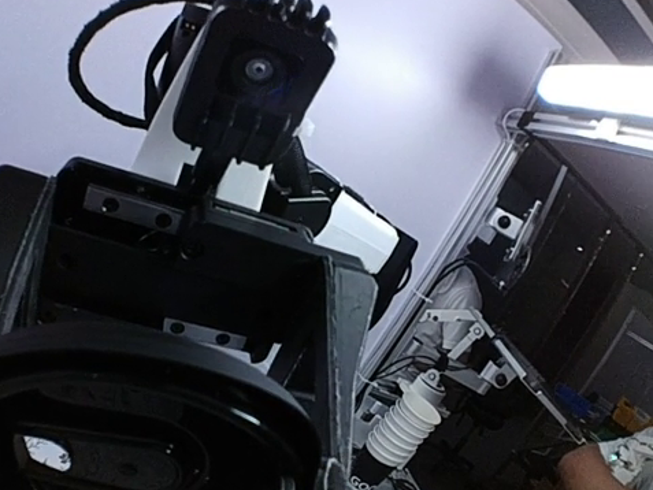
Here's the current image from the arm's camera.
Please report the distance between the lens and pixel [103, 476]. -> Around 8.7 centimeters.
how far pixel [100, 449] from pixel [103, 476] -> Around 1.0 centimeters.
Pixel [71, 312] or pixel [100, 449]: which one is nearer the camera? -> Pixel [100, 449].
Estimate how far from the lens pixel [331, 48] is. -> Around 11.9 centimeters.
